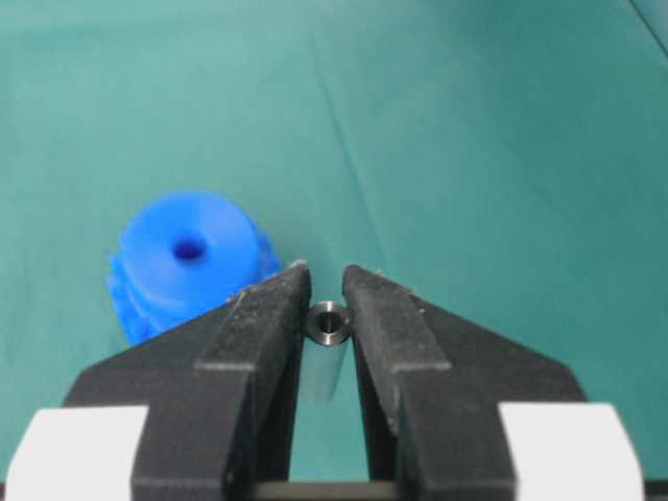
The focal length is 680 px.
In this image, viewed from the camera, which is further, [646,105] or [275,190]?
[646,105]

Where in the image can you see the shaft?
[331,323]

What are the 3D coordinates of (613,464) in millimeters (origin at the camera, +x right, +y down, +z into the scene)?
(28, 20, 66)

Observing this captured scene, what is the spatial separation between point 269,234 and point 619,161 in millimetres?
183

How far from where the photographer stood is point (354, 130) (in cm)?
34.2

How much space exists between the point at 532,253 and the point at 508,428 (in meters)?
0.251

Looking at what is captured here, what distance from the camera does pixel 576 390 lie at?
78 mm

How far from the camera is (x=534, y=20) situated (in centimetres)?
39.9

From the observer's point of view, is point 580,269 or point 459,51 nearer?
point 580,269

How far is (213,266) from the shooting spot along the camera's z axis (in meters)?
0.242

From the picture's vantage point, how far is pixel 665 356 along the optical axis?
28.7 centimetres

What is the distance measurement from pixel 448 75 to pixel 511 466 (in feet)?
1.079

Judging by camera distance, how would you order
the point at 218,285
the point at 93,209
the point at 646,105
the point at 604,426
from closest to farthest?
the point at 604,426
the point at 218,285
the point at 93,209
the point at 646,105

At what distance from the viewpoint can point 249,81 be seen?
1.159ft

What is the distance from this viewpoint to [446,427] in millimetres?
72

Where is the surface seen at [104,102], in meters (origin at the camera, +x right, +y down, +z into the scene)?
(-0.112, -0.079, 0.338)

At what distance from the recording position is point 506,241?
1.026ft

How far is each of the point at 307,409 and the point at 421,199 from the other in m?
0.118
